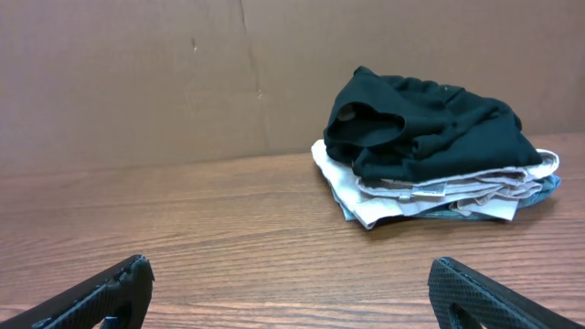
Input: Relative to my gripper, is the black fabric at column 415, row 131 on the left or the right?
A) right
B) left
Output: A
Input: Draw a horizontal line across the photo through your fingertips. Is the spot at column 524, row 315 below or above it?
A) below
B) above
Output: A
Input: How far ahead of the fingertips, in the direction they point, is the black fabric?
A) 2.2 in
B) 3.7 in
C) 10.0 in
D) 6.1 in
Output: C
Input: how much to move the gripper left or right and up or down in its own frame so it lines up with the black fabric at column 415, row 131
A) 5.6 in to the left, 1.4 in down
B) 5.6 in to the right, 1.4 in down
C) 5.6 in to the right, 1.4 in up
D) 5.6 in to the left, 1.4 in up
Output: B
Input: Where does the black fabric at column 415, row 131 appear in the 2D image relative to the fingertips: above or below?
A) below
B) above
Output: B
